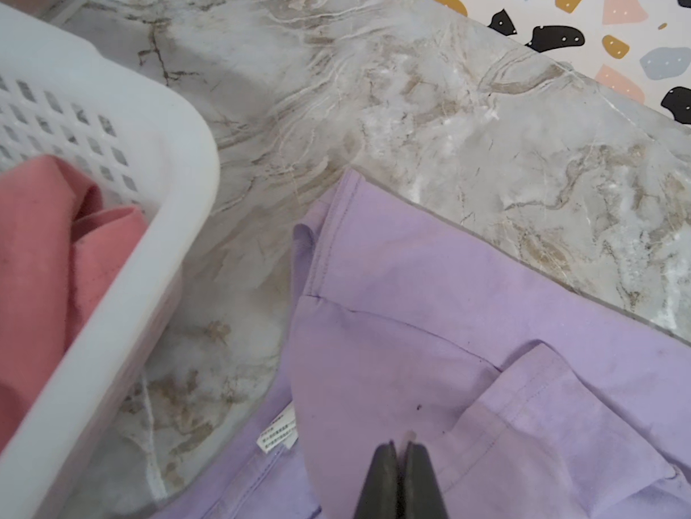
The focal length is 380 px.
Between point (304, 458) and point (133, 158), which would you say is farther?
point (304, 458)

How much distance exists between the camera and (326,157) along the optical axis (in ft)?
0.872

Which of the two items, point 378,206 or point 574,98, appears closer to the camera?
point 378,206

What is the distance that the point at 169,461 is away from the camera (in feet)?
0.653

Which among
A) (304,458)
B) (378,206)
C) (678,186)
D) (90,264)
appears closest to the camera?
(90,264)

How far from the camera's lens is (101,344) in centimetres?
11.7

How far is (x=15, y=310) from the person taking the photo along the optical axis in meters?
0.145

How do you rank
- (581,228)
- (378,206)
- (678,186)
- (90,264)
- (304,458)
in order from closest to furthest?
(90,264)
(304,458)
(378,206)
(581,228)
(678,186)

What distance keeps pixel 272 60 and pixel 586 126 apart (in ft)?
0.857

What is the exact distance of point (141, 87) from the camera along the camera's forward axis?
0.146 metres

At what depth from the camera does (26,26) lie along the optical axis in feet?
0.498

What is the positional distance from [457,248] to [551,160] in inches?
4.79

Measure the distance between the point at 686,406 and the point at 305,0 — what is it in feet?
1.295

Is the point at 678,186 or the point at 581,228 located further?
the point at 678,186

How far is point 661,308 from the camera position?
242 mm

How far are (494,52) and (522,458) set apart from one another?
300 mm

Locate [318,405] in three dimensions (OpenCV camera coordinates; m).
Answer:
(-0.012, 0.072, 0.210)

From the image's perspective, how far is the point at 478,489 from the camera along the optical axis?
19.3 centimetres

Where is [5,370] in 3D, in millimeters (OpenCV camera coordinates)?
(-105, 32, 141)

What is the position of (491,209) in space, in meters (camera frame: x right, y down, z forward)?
(0.107, -0.034, 0.261)

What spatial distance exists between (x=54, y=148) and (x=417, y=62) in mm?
242

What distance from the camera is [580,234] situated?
0.259 metres

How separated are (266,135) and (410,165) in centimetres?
10.0
